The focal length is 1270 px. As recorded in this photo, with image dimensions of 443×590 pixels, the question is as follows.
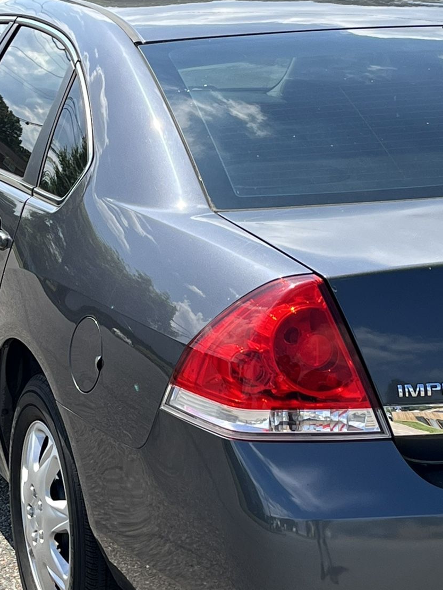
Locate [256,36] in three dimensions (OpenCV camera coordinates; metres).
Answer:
(0.09, -0.69, 3.38)

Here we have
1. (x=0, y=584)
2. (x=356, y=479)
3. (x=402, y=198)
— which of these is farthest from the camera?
(x=0, y=584)

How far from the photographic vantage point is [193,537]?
8.22 feet

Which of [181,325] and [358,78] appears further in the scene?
[358,78]

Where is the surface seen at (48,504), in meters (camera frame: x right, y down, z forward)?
(-0.43, 0.52, 3.16)

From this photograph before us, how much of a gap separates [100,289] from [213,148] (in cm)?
43

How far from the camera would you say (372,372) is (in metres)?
2.35

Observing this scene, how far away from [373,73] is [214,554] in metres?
1.39

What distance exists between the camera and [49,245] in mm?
3073

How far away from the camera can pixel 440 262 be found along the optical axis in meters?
2.40

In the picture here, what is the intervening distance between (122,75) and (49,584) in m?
1.29

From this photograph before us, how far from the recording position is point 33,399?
3.15 metres

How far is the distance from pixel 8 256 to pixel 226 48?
79cm

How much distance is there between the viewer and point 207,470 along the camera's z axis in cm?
243

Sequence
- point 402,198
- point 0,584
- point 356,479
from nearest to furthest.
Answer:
point 356,479 < point 402,198 < point 0,584

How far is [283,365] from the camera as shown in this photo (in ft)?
7.81

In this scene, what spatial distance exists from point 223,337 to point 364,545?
456 mm

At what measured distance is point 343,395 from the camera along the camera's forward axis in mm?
2357

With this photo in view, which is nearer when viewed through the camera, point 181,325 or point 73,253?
point 181,325

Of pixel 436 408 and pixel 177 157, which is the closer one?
pixel 436 408

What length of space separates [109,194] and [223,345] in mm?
662

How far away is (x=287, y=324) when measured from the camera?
2367 mm

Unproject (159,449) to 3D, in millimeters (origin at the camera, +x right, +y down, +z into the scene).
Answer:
(-125, 307, 2552)
